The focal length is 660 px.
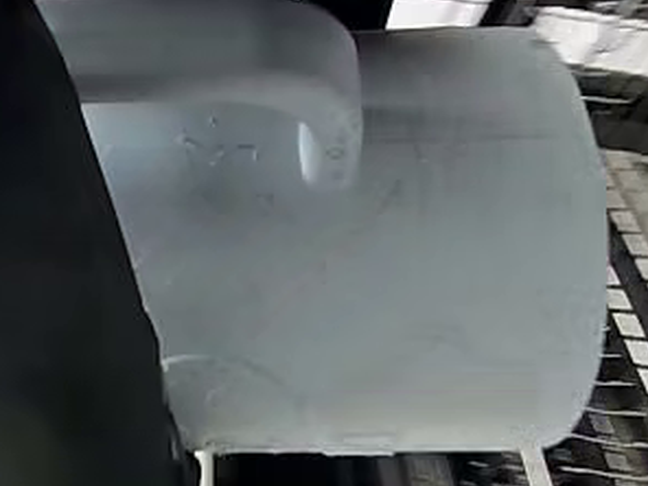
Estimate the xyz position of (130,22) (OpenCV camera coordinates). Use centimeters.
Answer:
(-2.1, -2.4, 6.7)

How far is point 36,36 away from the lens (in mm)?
48

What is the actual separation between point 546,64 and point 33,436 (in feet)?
0.27

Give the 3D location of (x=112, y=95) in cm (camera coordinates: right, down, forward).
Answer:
(-2.3, -1.6, 6.8)

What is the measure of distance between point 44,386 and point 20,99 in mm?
25

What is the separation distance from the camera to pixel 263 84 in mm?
70

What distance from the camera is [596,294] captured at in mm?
100

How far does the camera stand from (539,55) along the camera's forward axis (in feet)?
0.33

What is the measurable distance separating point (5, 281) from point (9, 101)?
14 mm

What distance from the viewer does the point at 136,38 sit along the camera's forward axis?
6.7cm

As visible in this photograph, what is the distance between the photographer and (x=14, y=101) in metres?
0.05

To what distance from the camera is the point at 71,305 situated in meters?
0.05

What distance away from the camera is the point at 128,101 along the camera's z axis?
69mm

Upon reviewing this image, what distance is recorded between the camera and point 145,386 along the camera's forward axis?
0.204ft

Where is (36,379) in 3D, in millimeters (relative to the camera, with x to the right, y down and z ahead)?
(-24, 12, 54)
